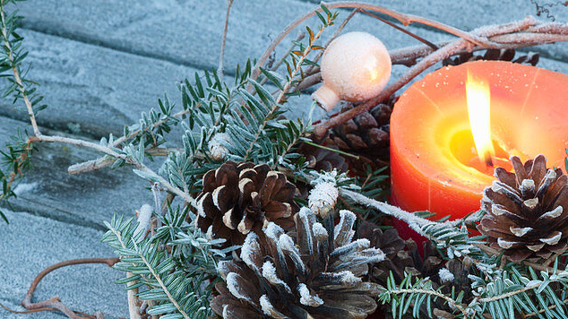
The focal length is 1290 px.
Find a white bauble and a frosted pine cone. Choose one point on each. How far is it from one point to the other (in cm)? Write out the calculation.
White bauble: pixel (352, 69), depth ~ 44.8 cm
Frosted pine cone: pixel (296, 292), depth ~ 39.1 cm
Offset in the image plane ~ 7.7 cm
Depth offset = 44.8 - 39.1 = 5.7 cm
Total distance = sqrt(offset in the image plane**2 + depth offset**2) = sqrt(7.7**2 + 5.7**2) = 9.6 cm
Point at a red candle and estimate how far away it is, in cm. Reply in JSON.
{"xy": [485, 129], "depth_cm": 45.7}
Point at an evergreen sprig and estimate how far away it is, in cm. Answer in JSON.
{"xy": [14, 90], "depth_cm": 50.8}
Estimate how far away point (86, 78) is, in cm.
55.8
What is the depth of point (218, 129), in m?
0.44
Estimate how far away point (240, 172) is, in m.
0.41
